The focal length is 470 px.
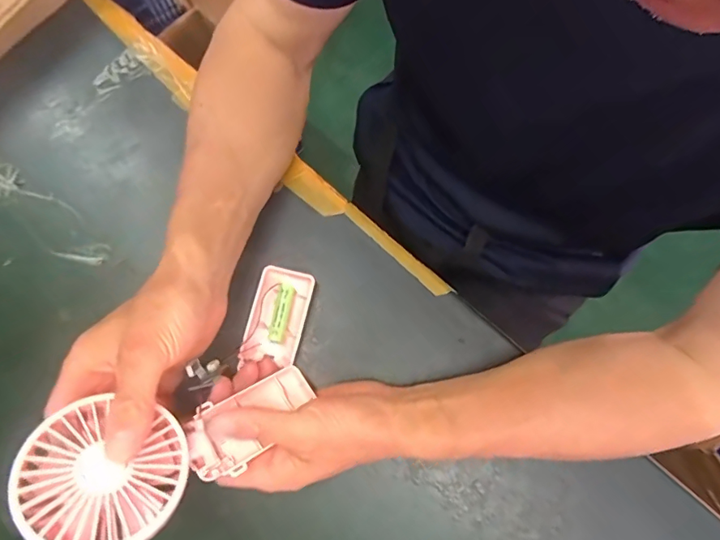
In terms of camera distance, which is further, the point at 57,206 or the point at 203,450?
the point at 57,206

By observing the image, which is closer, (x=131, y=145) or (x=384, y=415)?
(x=384, y=415)

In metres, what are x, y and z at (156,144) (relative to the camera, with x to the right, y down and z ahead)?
(-0.193, -0.119, 0.450)

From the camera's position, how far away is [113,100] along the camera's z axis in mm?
459

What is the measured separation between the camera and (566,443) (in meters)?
0.33

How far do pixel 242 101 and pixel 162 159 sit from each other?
11.5 cm

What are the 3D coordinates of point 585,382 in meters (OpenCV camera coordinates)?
(0.158, 0.079, 0.332)

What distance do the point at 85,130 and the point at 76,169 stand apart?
0.04 meters

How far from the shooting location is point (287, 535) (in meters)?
0.37

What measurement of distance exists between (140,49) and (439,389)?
0.43 m

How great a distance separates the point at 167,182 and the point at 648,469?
0.47 m

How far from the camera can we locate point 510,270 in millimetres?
501

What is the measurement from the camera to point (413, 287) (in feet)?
1.39

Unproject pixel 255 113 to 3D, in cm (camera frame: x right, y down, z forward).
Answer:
(-8.4, -12.7, 38.3)

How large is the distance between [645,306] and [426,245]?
0.55 meters

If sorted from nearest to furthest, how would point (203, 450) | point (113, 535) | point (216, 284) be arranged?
point (113, 535)
point (203, 450)
point (216, 284)

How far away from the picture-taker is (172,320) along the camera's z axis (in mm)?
300

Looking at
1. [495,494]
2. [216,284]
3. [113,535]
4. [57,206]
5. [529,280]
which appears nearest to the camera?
[113,535]

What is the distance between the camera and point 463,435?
329 millimetres

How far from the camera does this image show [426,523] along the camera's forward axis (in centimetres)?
37.4

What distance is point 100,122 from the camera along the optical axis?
17.77 inches

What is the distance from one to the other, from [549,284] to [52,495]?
46.4 centimetres

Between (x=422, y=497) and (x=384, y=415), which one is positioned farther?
(x=422, y=497)
